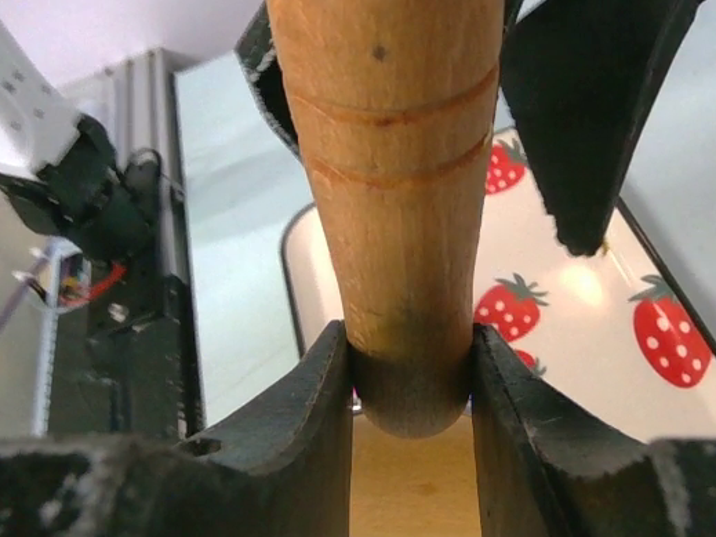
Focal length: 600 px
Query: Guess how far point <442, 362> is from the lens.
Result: About 11.8 centimeters.
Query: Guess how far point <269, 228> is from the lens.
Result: About 54.9 centimeters.
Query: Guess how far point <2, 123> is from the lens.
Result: About 41.2 centimeters.
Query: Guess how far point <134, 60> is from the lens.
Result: About 77.3 centimeters.
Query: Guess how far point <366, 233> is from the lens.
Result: About 8.7 centimeters.
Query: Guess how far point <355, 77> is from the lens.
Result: About 6.6 centimeters.
